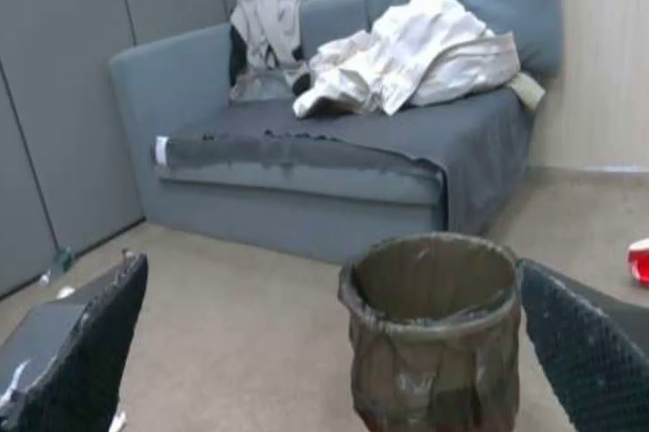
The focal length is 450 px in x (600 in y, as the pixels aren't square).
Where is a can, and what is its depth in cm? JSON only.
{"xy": [434, 366], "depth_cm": 55.5}
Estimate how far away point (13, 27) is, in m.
1.618
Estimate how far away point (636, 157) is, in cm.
138.4
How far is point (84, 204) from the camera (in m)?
1.892
